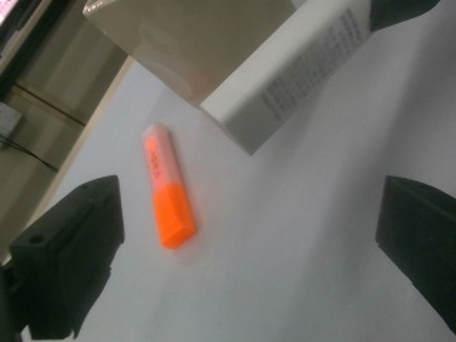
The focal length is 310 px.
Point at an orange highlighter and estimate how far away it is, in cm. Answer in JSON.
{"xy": [174, 220], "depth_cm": 19.6}
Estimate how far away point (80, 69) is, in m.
1.418
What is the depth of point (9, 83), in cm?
124.2
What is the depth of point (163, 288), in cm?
19.3
